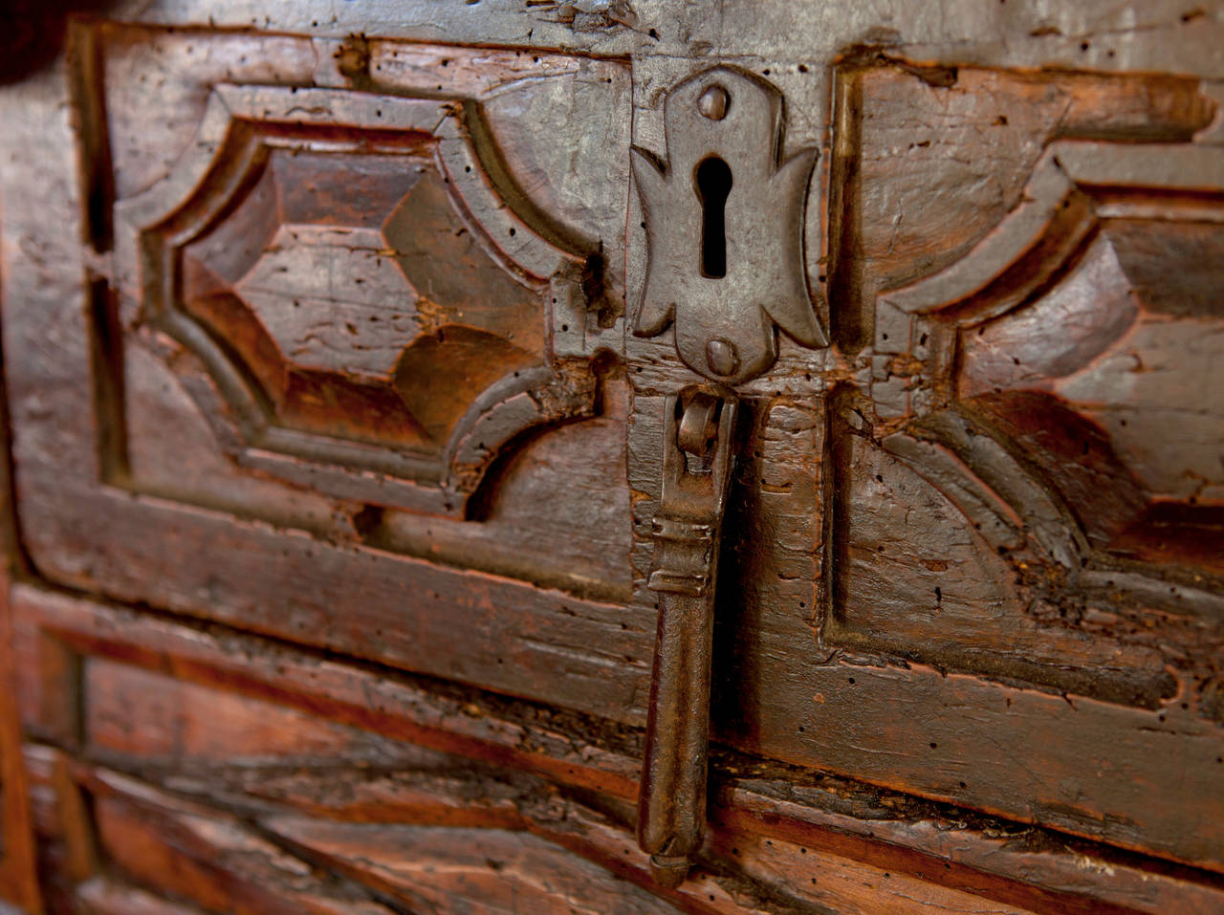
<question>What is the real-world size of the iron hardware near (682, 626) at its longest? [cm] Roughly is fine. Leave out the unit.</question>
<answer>12</answer>
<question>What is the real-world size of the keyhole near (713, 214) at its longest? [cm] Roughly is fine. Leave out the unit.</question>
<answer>3</answer>
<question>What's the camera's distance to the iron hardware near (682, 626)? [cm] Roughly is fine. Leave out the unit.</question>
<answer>42</answer>
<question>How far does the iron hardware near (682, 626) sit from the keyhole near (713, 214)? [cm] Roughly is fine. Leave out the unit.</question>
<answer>10</answer>
